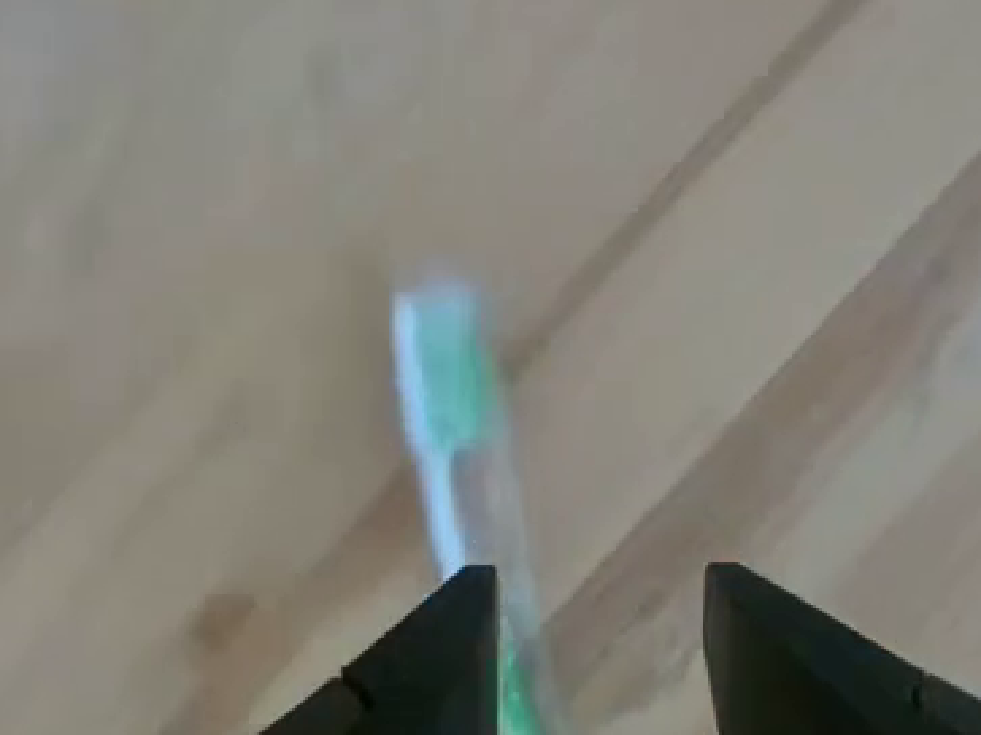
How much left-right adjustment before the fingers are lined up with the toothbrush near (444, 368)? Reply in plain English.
The side-to-side move that centers the gripper on the toothbrush near (444, 368) is 25 mm to the left.
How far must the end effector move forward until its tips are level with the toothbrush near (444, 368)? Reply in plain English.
The remaining forward travel before the fingers are even with the toothbrush near (444, 368) is 76 mm.
